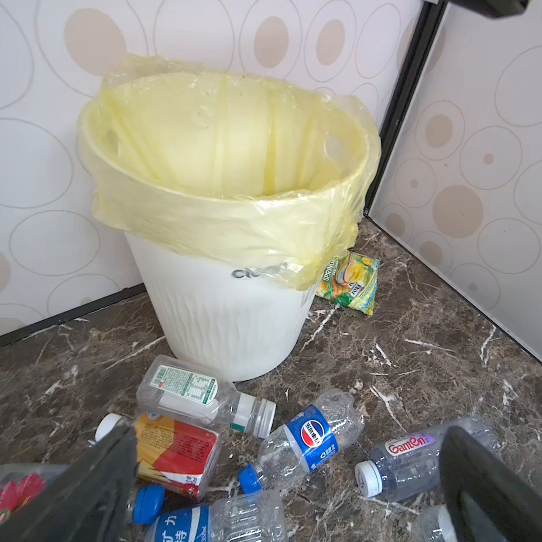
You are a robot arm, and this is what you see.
Which way must the camera pan, right or left, for the blue cap seen at (151, 495) to arrive at the middle of the frame?

left

If I exchange the positions of the bottle seen at (326, 427) and the blue cap seen at (151, 495), which way does the bottle seen at (326, 427) travel in this photo, left or right?

left

